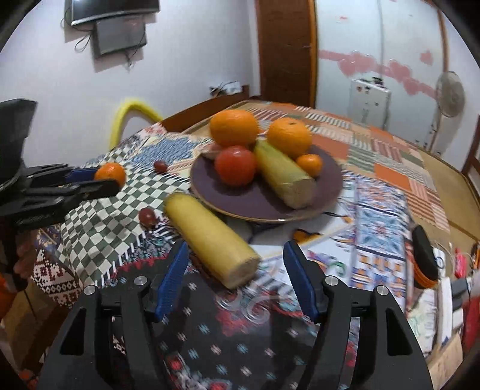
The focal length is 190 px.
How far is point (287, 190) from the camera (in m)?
0.165
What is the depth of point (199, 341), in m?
0.104
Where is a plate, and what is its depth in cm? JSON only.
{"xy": [255, 202], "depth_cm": 19.9}
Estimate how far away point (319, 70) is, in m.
1.446
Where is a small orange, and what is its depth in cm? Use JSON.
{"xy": [310, 163], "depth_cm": 20.6}
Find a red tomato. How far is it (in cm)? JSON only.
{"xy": [235, 164], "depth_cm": 19.6}
